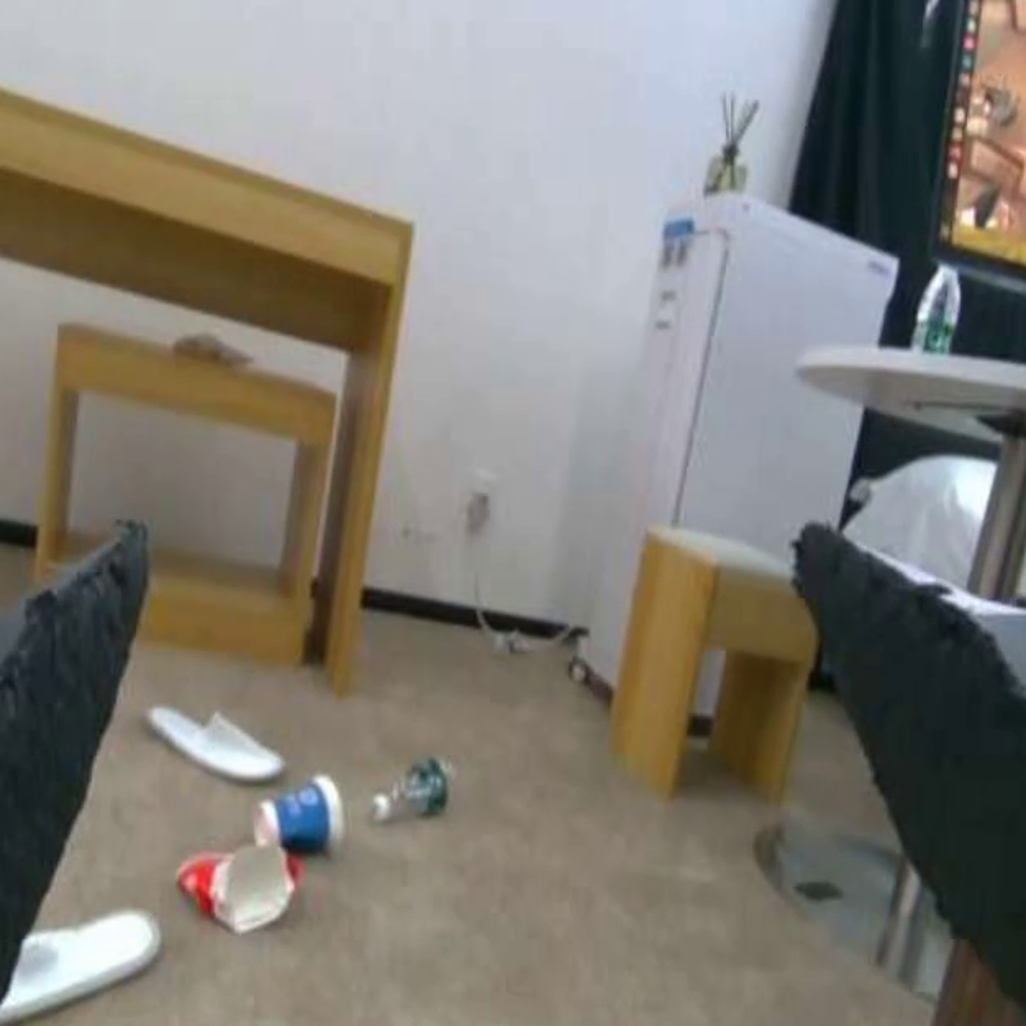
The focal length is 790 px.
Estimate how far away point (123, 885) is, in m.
0.994
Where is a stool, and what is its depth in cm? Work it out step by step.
Location: (708, 594)
Endpoints: (624, 652), (805, 688)
Size in pixels = sqrt((805 - 624)**2 + (688 - 652)**2) = 185 px
Physical size ~ 40.2 cm
Distance = focal length * physical size / size in pixels = 790 * 40.2 / 185 = 171.7 cm
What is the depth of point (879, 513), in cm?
258.0
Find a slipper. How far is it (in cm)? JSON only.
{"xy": [223, 749], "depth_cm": 129.9}
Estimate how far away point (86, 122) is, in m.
1.441
